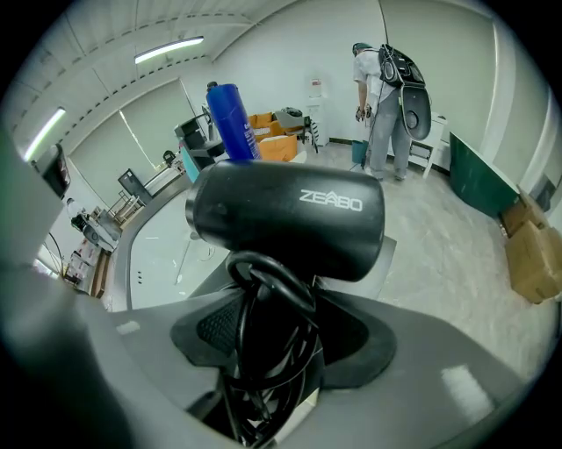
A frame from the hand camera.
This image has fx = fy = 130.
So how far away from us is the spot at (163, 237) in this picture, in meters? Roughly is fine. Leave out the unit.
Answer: 0.34
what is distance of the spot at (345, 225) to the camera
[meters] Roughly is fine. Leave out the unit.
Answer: 0.07
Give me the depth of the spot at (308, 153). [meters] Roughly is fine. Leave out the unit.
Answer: 2.17
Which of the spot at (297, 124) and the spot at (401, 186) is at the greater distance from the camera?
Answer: spot at (297, 124)
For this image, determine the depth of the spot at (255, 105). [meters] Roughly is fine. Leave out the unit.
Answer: 2.65
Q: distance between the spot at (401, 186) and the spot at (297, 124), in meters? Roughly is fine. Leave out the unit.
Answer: 1.59
